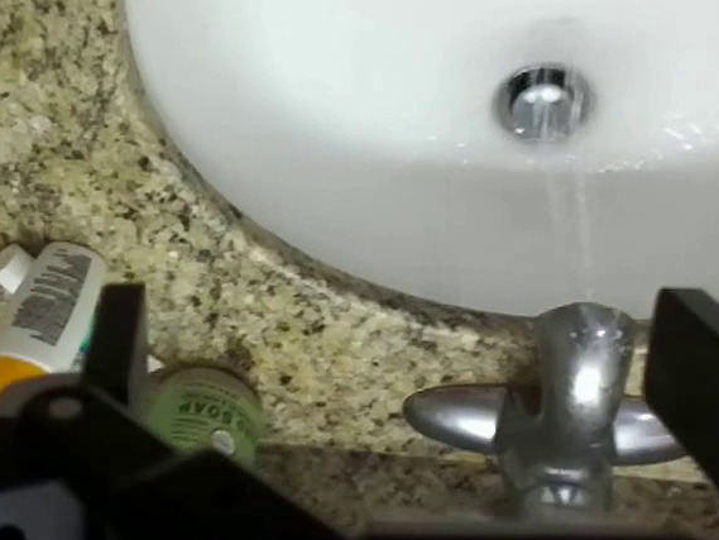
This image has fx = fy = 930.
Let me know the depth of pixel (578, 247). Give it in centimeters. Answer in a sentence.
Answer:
The distance between the lens and pixel (578, 247) is 48.9 centimeters.
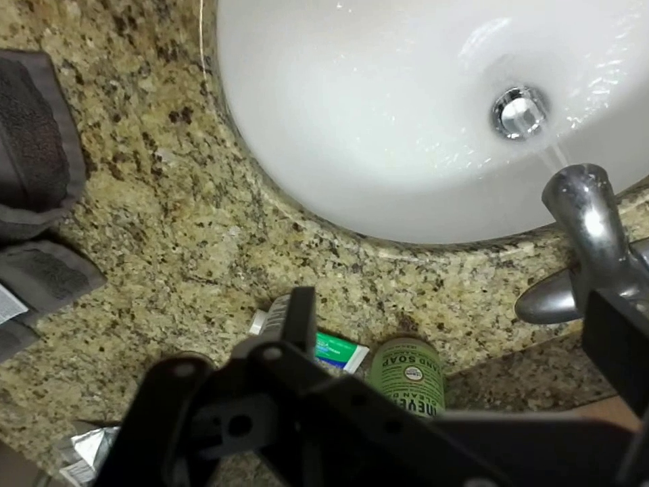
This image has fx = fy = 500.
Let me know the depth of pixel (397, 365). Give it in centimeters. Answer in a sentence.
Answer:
The distance between the lens and pixel (397, 365) is 42.5 centimeters.
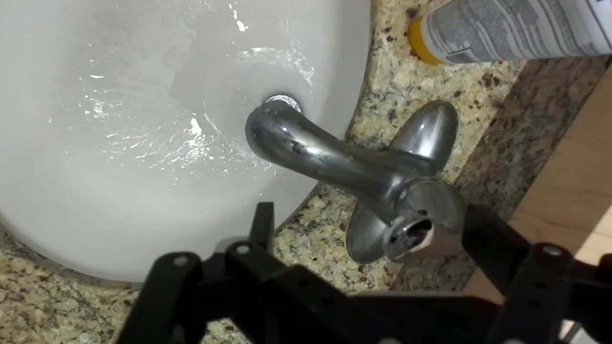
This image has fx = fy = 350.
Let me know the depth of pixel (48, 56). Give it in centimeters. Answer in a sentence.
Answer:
The distance between the lens and pixel (48, 56) is 27.3 centimeters.
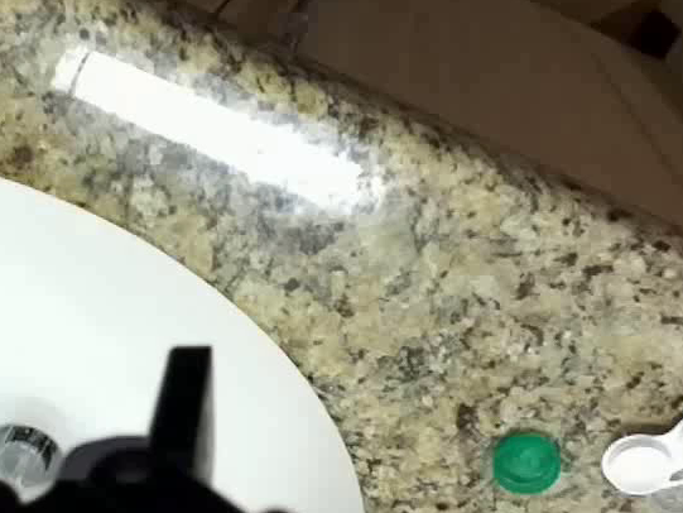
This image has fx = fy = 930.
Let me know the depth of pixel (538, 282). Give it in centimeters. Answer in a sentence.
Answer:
The distance between the lens and pixel (538, 282) is 41.8 centimeters.
